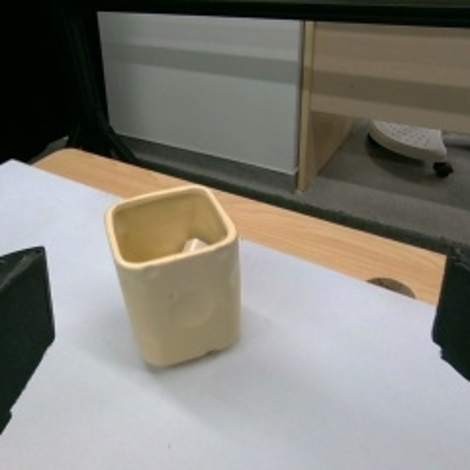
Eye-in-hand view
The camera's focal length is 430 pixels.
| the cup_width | 3 inches. |
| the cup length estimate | 5 inches. |
